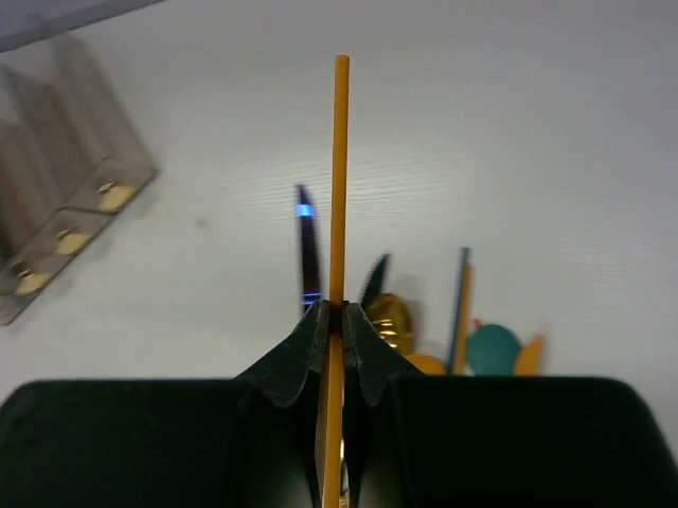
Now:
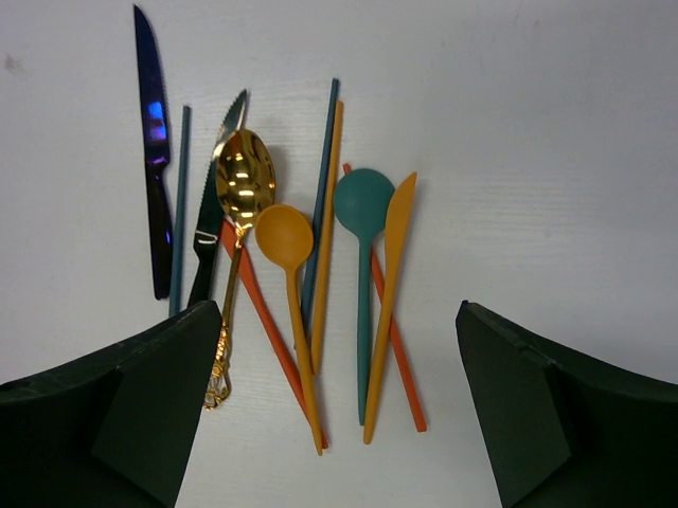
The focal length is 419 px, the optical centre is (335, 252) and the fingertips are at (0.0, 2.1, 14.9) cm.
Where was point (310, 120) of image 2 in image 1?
[443, 279]
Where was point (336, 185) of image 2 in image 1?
[466, 336]
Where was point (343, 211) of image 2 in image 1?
[475, 361]
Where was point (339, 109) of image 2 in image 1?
[469, 272]
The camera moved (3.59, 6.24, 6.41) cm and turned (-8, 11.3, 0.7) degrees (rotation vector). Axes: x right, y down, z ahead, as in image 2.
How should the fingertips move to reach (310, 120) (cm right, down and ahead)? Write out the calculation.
Same point in image 1: (443, 279)
Lens distortion: small
With the camera's turn undone = (443, 279) rotated by (8, -11.3, -0.7) degrees = (358, 219)
Parallax in y = 219 - 120 = 99 px
Pixels from centre = 219 - 252 = -33 px
Depth = (focal length * move down - pixels from centre * move ahead) / parallax = (419 * 6.24 - (-33) * 6.41) / 99 = (2614.56 - (-211.53)) / 99 = 2826.09 / 99 = 28.5 cm
Right of the camera = (x - centre x) * depth / focal length = (310 - 335) * 28.5 / 419 = -1.7 cm
Down from the camera = (y - centre y) * depth / focal length = (120 - 252) * 28.5 / 419 = -9.0 cm
From the fingertips = (right, down, depth) - fingertips = (-1.7, -9.0, 28.5) - (0.0, 2.1, 14.9) = (-1.7, -11.1, 13.6) cm
If I closed now, would that point be between the fingertips? no
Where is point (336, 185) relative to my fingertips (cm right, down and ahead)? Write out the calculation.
Same point in image 1: (466, 336)
Lens distortion: small
With the camera's turn undone = (466, 336) rotated by (8, -11.3, -0.7) degrees = (379, 273)
Parallax in y = 273 - 185 = 88 px
Pixels from centre = 273 - 252 = 21 px
Depth = (focal length * move down - pixels from centre * move ahead) / parallax = (419 * 6.24 - 21 * 6.41) / 88 = (2614.56 - 134.61) / 88 = 2479.95 / 88 = 28.2 cm
Right of the camera = (x - centre x) * depth / focal length = (336 - 335) * 28.2 / 419 = 0.1 cm
Down from the camera = (y - centre y) * depth / focal length = (185 - 252) * 28.2 / 419 = -4.5 cm
From the fingertips = (right, down, depth) - fingertips = (0.1, -4.5, 28.2) - (0.0, 2.1, 14.9) = (0.1, -6.6, 13.3) cm
If I closed now, would that point be between the fingertips? no
